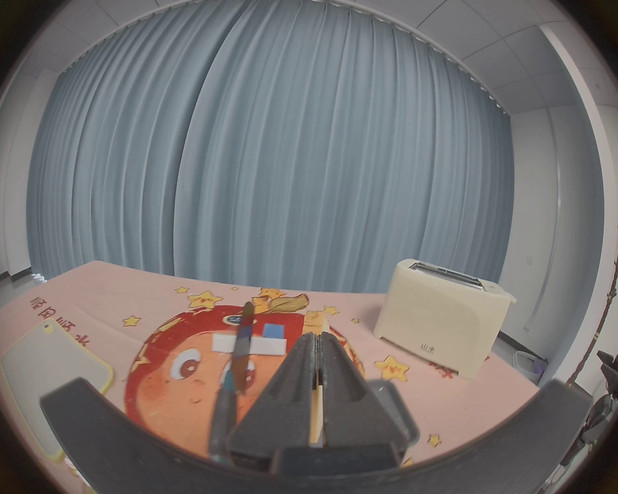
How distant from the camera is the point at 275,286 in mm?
1006

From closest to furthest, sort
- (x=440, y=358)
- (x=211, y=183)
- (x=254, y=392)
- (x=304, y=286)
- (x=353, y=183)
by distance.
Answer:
(x=254, y=392) → (x=440, y=358) → (x=211, y=183) → (x=353, y=183) → (x=304, y=286)

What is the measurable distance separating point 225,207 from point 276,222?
30.5 centimetres

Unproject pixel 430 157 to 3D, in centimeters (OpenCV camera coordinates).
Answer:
(87.4, -65.0, 99.7)

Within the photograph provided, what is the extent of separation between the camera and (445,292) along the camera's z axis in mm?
231

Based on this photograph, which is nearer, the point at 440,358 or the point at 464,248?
the point at 440,358

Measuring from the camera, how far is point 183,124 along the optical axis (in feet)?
2.346

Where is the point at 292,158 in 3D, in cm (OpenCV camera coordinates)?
(-9.1, -48.0, 86.6)

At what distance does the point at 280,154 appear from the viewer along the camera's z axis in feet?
2.818

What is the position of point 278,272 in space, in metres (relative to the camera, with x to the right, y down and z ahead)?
(-0.180, 0.151, 0.990)

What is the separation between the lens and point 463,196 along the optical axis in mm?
1092

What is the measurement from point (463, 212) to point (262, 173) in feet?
5.105

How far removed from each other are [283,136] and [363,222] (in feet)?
2.218

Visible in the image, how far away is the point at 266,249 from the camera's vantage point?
3.133 feet

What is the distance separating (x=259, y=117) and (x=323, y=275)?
0.986 metres

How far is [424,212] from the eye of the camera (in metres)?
1.072

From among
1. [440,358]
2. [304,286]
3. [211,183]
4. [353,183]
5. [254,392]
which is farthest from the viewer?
[304,286]

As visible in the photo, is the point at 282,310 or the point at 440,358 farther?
the point at 282,310

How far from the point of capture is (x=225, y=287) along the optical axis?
1.455 feet

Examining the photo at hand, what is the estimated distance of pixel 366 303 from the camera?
469mm

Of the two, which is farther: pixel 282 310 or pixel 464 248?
pixel 464 248

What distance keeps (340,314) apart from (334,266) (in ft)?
2.182

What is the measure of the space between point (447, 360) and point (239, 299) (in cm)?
45.7
